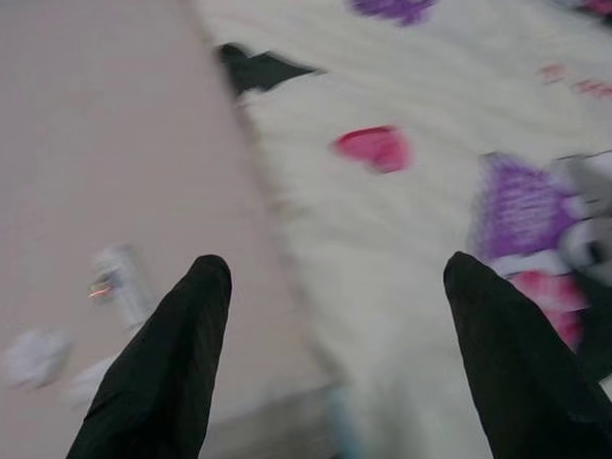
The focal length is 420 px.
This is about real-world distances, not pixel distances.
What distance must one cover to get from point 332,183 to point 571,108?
0.836ft

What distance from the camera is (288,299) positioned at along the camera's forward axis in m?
0.379

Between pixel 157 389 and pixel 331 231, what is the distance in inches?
11.42

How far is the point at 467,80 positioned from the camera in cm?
45.5

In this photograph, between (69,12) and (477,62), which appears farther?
(69,12)

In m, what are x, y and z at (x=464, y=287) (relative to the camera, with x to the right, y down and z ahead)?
(0.036, 0.013, 0.095)

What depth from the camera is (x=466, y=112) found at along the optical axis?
1.402 feet

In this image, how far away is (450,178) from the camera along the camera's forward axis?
380 mm

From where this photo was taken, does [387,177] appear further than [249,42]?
No

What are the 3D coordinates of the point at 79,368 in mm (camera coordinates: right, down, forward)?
(-193, 118, 361)

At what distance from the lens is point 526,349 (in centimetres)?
7.0

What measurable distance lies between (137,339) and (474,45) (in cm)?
52.8

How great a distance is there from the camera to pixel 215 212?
1.449 feet

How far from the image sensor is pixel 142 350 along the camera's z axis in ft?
0.228

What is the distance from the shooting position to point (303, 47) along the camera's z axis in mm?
518

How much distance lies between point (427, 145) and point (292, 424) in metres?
0.276

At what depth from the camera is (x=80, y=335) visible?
378mm

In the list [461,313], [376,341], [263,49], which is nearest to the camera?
[461,313]

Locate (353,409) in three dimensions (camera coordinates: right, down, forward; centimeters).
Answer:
(3.2, 11.9, 28.1)

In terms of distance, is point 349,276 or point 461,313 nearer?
point 461,313

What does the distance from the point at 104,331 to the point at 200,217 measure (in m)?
0.140

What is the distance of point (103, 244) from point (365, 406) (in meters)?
0.310

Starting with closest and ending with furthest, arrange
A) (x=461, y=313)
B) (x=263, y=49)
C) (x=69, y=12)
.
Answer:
(x=461, y=313) < (x=263, y=49) < (x=69, y=12)
